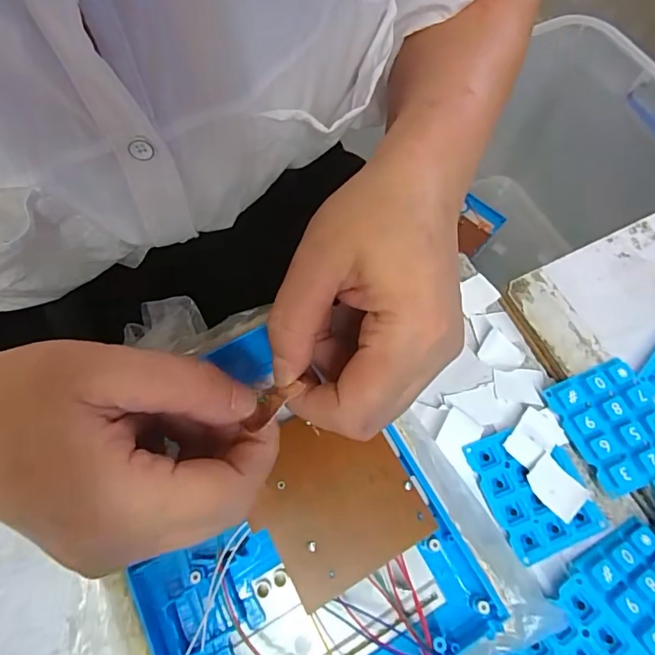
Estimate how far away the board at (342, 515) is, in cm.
22.7
